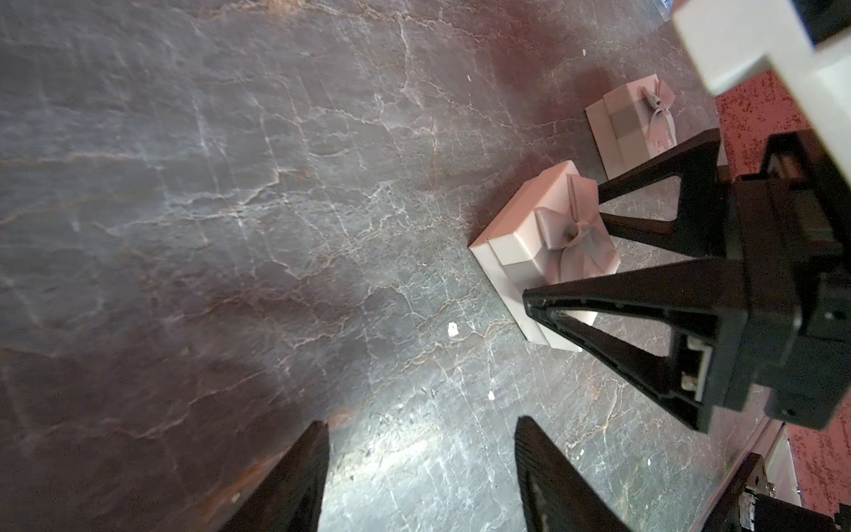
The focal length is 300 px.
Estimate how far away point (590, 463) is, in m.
0.209
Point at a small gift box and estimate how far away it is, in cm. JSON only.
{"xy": [545, 242], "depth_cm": 14.9}
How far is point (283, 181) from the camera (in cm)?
12.2
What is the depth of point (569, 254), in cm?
15.4
